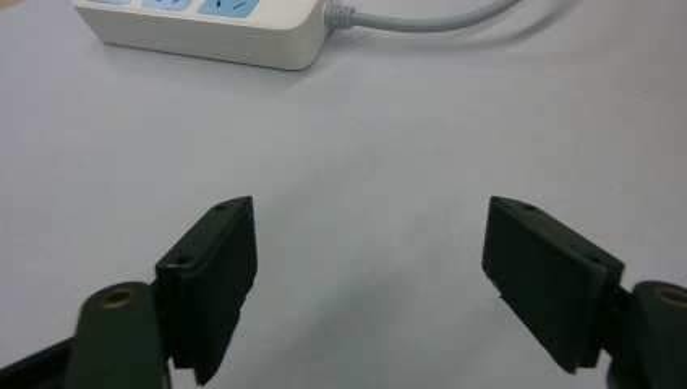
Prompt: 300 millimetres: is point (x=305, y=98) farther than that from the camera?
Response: Nope.

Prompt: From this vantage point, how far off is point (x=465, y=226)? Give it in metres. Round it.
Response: The camera is 0.15 metres from point (x=465, y=226).

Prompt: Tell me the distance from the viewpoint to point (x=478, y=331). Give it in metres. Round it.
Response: 0.13 metres.

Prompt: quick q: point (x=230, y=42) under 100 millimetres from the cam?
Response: Nope.

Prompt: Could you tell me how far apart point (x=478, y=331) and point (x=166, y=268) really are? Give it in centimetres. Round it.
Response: Roughly 11 centimetres.

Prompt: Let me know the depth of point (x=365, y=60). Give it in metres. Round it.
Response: Looks like 0.21 metres.

